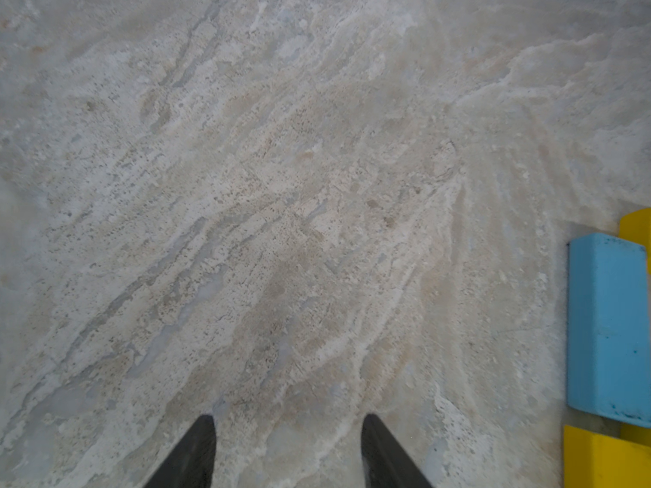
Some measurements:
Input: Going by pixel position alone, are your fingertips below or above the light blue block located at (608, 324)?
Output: below
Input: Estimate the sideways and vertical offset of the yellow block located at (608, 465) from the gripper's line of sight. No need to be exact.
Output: 144 mm right and 47 mm down
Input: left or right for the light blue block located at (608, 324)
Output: right
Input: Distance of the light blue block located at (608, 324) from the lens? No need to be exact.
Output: 145 mm
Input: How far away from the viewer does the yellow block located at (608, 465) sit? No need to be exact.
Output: 130 mm
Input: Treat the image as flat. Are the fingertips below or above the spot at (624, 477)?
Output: above
